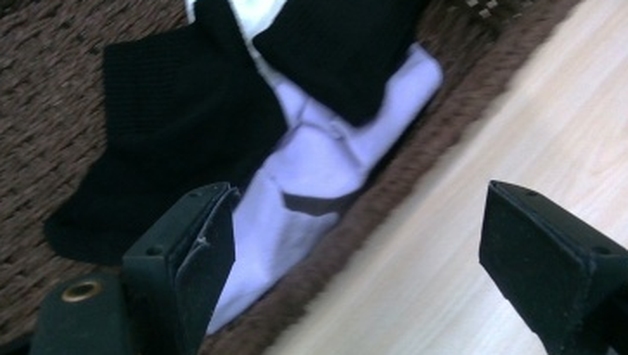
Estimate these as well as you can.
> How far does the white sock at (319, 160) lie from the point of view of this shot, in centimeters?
Approx. 20.9 centimeters
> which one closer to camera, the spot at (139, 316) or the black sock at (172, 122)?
The spot at (139, 316)
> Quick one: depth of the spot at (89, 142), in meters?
Approx. 0.233 meters
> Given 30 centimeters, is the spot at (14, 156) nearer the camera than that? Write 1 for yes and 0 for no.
1
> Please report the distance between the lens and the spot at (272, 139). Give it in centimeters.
Approx. 20.9 centimeters
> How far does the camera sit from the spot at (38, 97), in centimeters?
Approx. 23.5 centimeters
